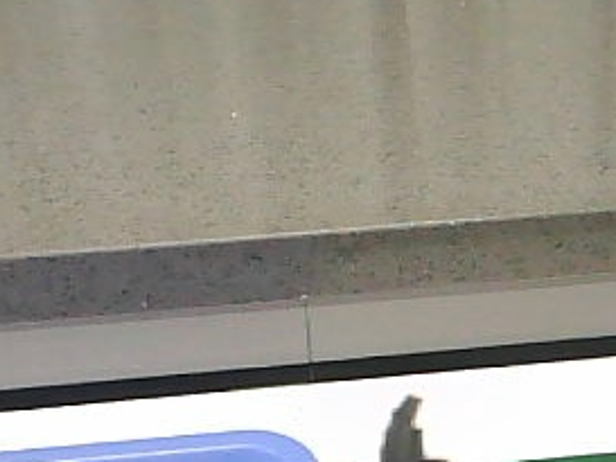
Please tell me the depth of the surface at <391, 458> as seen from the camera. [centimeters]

12.9 centimeters

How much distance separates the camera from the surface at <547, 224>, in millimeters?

577 millimeters

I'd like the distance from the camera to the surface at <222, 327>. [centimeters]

60.8 centimeters

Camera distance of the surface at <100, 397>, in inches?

24.6 inches

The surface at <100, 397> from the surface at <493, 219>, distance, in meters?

0.240 meters

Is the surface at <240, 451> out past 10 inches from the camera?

Yep

